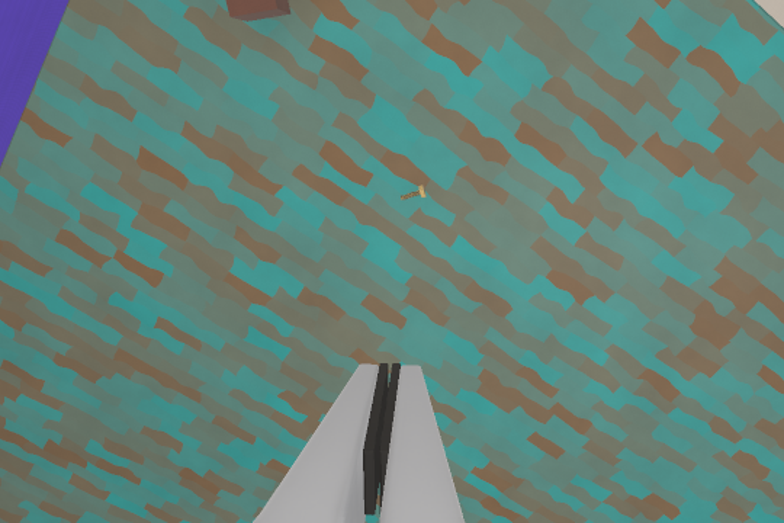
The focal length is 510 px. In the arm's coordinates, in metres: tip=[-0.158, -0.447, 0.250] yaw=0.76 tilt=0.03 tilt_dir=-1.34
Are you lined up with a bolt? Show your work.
Bolt: at (414, 193)
Where the gripper would land: (423, 183)
Gap right in the picture: about -0.006 m
Gap up in the picture: about -0.007 m
Picture right, in the arm's axes = (cos(yaw), sin(yaw)) = (cos(0.76), sin(0.76)) = (0.725, 0.689)
Picture up, in the arm's axes = (-sin(yaw), cos(yaw)) = (-0.689, 0.725)
Move = gap right * picture right + gap up * picture up = -0.006 * (0.725, 0.689) + (-0.007) * (-0.689, 0.725) = (0.000, -0.009) m
Goal = tip + move = (-0.158, -0.447) + (0.000, -0.009) = (-0.158, -0.456) m
Distance to move = sqrt(0.000^2 + (-0.009)^2) = 0.009 m
Lined up (within 0.02 m)? 0.009 < 0.02, so yes
